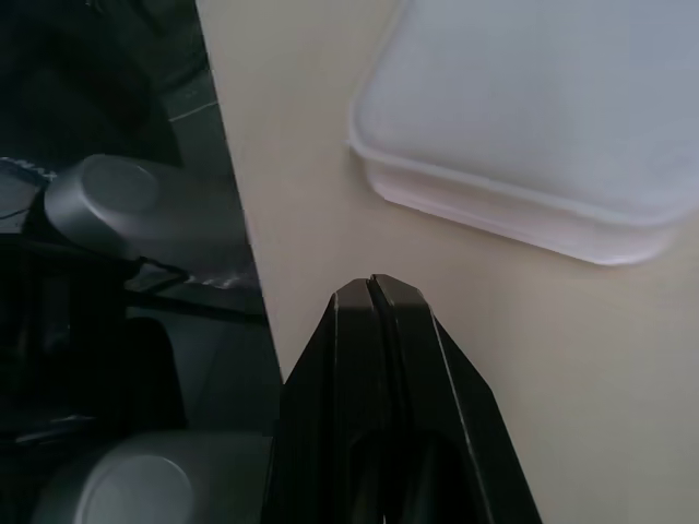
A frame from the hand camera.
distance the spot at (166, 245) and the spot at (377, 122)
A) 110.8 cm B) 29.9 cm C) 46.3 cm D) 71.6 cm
B
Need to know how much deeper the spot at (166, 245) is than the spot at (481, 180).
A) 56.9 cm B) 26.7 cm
B
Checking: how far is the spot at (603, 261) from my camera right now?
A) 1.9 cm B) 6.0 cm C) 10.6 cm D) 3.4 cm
C
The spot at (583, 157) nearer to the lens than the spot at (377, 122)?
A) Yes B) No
A
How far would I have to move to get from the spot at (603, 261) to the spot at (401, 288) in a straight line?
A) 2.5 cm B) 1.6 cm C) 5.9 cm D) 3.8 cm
C
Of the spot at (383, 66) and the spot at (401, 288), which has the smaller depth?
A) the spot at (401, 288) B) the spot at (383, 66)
A
